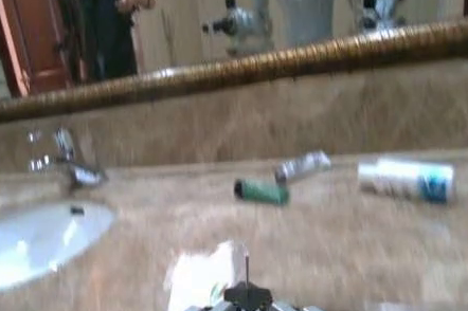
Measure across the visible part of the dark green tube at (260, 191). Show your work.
Physical size ≈ 10.1 cm
Opposite edges: (234, 188), (288, 196)
Size in the image = √((288 - 234)² + (196 - 188)²) = 55 px
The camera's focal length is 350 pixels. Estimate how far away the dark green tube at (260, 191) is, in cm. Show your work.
Distance = focal length × physical size / size in the image = 350 × 10.1 / 55 = 64.3 cm
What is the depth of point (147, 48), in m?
2.27
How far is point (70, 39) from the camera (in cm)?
167.4
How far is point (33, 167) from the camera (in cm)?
106.3
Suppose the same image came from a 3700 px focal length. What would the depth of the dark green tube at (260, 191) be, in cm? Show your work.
Distance = focal length × physical size / size in the image = 3700 × 10.1 / 55 = 679.5 cm
